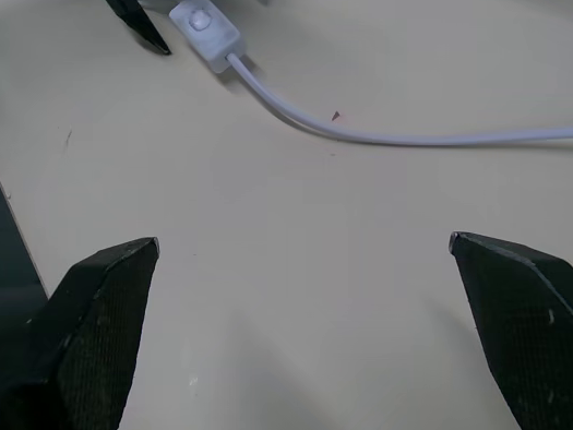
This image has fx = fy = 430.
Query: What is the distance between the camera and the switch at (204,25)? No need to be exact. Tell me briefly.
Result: I'd say 24 centimetres.
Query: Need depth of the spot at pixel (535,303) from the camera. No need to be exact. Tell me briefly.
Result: It's about 7 centimetres away.
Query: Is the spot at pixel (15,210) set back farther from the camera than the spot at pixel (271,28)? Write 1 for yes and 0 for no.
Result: 0
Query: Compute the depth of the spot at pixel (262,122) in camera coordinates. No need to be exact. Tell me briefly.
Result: Around 24 centimetres.
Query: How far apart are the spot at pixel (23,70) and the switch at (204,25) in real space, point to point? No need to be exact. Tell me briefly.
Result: Around 15 centimetres, point to point.
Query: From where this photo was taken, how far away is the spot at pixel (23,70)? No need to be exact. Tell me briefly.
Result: Around 29 centimetres.
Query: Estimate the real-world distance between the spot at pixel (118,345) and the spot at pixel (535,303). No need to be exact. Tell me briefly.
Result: Around 7 centimetres, point to point.
